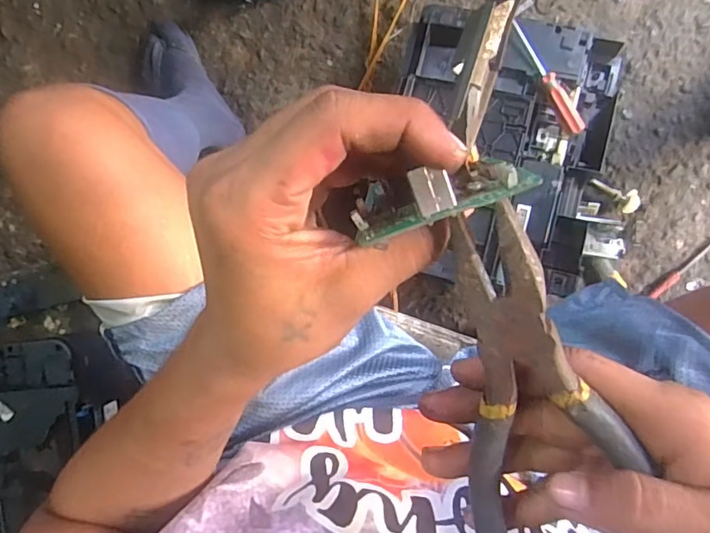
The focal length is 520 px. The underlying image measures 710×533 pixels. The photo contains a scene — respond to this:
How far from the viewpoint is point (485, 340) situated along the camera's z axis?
0.190 meters

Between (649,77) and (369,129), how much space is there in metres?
0.796

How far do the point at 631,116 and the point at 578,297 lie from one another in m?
0.378

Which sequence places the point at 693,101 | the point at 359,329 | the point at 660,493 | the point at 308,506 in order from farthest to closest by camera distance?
the point at 693,101
the point at 359,329
the point at 308,506
the point at 660,493

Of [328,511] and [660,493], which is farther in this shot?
[328,511]

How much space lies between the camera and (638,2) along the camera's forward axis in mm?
774

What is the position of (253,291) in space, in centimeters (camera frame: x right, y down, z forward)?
(-3.5, 0.8, 17.8)

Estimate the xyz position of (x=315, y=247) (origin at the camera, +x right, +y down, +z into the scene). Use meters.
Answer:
(-0.014, -0.006, 0.180)

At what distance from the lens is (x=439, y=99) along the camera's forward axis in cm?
71.7

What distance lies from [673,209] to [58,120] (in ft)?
2.632

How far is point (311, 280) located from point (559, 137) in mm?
610

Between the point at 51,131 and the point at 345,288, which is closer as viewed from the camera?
the point at 345,288

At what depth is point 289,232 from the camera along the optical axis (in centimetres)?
17.0

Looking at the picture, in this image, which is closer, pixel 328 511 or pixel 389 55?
pixel 328 511

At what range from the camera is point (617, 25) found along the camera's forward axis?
78.0cm

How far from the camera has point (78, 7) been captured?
87.8 centimetres

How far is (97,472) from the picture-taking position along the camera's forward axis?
0.968ft

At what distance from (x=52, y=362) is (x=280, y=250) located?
2.529 feet

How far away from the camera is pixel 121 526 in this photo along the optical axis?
302mm

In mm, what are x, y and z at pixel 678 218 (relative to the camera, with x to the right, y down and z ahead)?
(486, -72, 783)

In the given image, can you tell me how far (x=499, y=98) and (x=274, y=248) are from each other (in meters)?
0.610

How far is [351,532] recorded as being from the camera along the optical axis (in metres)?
0.298

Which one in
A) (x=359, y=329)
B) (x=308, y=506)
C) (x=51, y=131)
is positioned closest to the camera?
(x=308, y=506)
